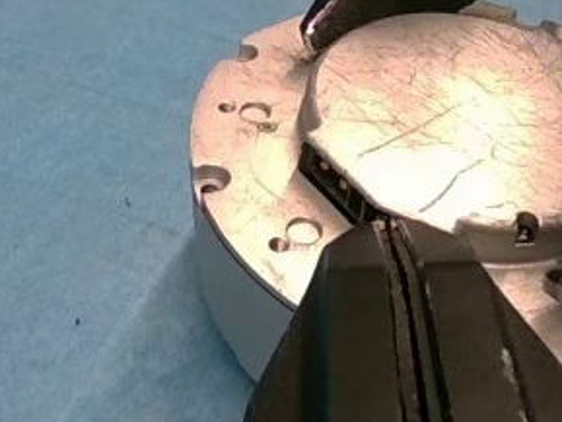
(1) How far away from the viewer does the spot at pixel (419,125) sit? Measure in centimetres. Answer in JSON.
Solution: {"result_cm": 11.8}
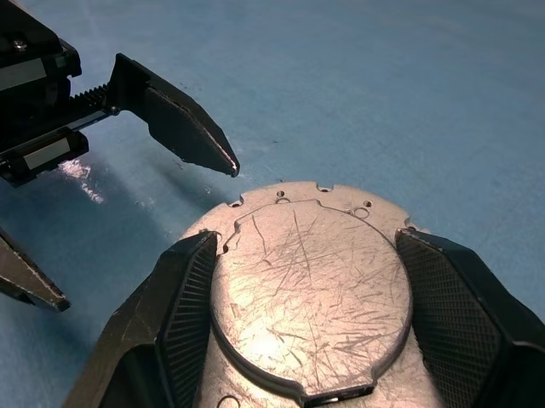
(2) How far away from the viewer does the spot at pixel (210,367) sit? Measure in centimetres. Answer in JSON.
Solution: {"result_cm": 8.2}
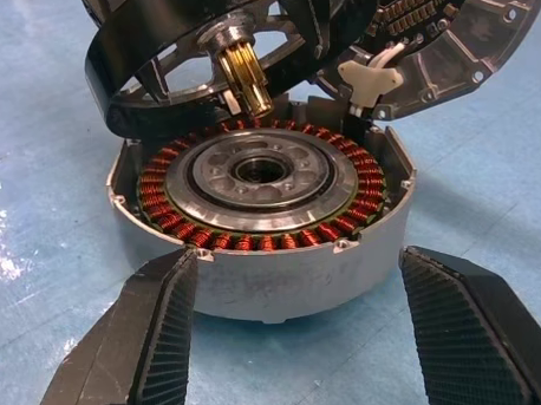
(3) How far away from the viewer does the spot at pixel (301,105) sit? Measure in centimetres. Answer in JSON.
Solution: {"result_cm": 18.2}
